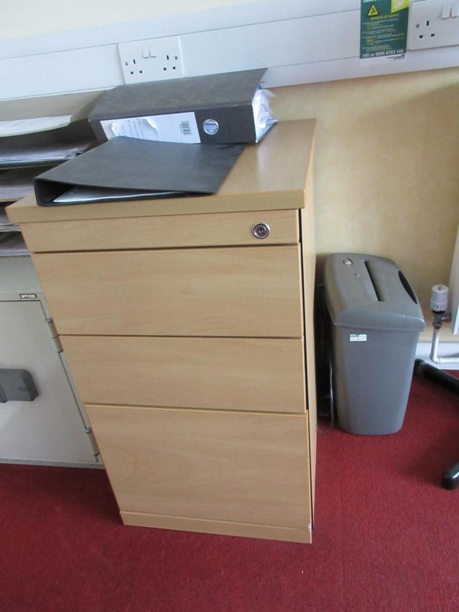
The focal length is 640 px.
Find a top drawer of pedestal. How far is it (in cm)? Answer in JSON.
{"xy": [165, 232], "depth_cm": 95.6}
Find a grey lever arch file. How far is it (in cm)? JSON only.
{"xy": [138, 171], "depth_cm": 97.0}
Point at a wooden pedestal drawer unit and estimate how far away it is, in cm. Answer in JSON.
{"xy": [194, 341], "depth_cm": 104.5}
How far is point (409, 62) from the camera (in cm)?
124.1
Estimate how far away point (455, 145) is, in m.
1.33
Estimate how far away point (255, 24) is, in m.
1.23
